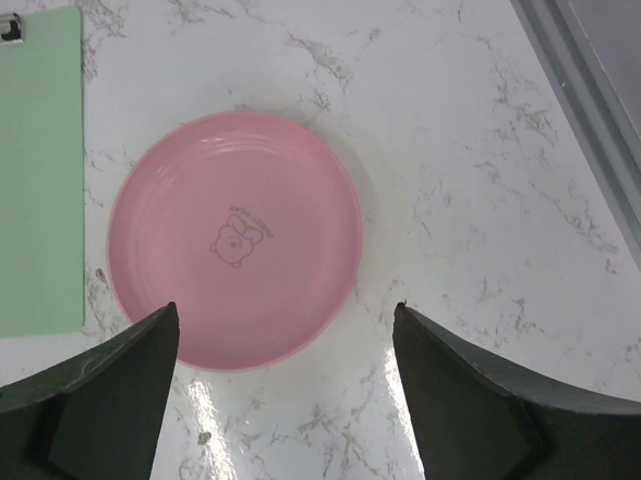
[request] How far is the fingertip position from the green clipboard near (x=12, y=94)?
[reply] 0.402 m
